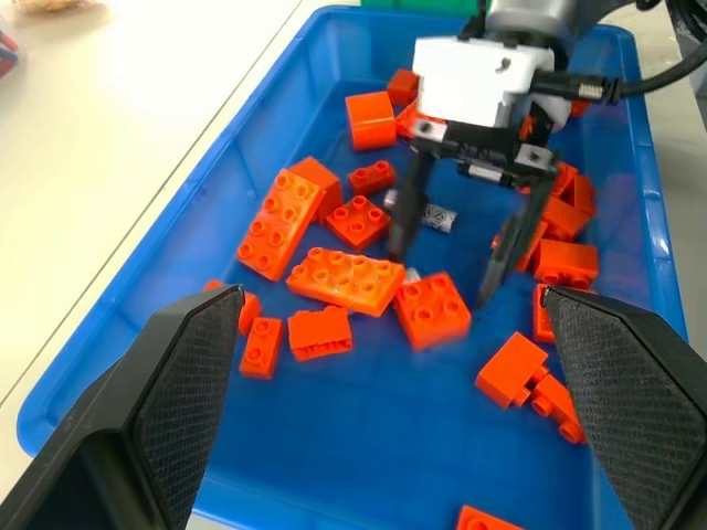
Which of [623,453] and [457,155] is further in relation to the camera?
[457,155]

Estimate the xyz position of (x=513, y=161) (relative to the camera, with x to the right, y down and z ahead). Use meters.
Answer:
(0.073, -0.049, 0.199)

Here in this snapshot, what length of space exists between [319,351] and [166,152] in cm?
21.0

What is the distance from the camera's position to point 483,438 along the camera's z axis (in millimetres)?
194

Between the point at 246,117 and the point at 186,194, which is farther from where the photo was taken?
the point at 246,117

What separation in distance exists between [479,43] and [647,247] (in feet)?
0.366

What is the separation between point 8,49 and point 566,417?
1.753 feet

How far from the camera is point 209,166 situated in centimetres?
22.8

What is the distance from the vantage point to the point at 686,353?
6.5 cm

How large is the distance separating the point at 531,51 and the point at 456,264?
0.117 meters

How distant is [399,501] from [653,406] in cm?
14.4

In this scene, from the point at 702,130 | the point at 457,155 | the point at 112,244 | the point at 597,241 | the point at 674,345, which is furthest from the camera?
the point at 702,130

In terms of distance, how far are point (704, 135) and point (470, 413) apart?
0.279 m

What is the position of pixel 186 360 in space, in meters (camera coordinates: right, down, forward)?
(-0.027, 0.015, 0.070)

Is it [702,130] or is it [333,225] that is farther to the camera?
[702,130]

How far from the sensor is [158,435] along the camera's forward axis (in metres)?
0.061

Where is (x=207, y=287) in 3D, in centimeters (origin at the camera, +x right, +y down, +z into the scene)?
(-7.9, 1.0, 23.4)

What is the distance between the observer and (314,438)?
19.9cm

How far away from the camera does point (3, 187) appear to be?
0.316 meters

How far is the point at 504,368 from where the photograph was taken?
198 mm

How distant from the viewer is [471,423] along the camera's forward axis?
0.649 feet

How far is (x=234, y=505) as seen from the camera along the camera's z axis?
13.8 cm

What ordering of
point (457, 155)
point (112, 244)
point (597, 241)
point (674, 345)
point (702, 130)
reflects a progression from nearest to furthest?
point (674, 345)
point (457, 155)
point (597, 241)
point (112, 244)
point (702, 130)
